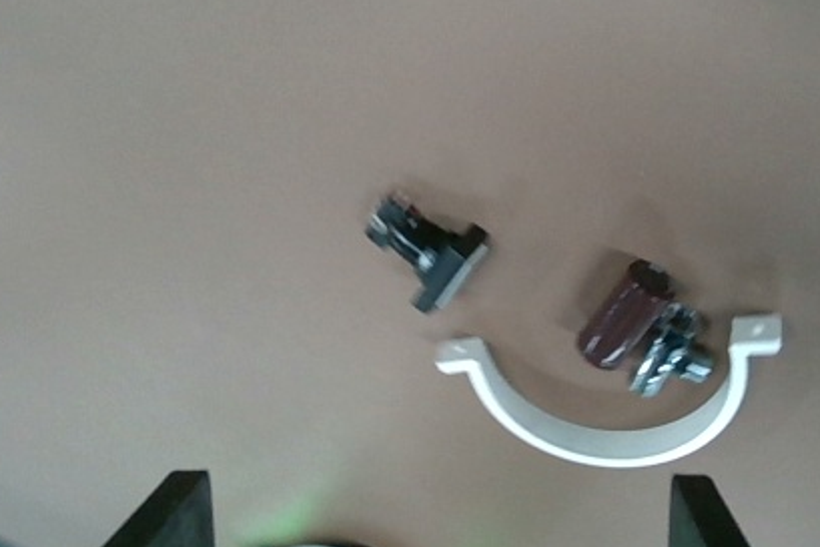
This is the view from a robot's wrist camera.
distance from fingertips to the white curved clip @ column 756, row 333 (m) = 0.292
